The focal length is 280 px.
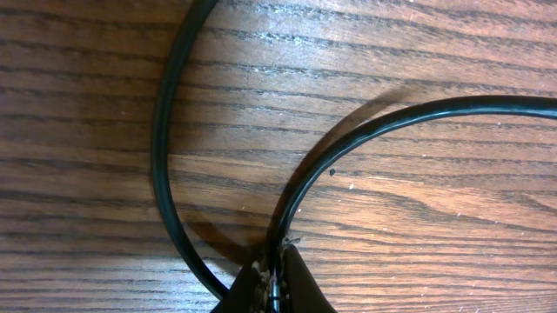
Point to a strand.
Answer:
(382,122)

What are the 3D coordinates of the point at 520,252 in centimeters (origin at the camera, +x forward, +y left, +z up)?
(13.7, -11.9, -4.7)

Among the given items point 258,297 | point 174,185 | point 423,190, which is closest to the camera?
point 258,297

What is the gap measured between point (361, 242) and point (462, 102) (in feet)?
0.199

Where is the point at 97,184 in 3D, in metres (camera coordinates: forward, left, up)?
(0.075, 0.049, -0.007)

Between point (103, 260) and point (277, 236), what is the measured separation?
0.053 metres

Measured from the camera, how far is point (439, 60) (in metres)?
0.089

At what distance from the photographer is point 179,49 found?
68 millimetres

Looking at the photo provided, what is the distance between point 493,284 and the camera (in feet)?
0.462

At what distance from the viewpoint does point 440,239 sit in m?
0.119

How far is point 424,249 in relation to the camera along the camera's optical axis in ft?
0.387

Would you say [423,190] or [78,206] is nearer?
[78,206]

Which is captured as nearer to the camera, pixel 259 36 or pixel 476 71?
pixel 259 36

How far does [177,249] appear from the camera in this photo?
87 millimetres

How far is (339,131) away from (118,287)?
8.5 cm

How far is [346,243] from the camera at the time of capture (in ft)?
0.346

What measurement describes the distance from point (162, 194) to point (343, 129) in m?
0.057

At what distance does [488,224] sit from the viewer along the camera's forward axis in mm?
124
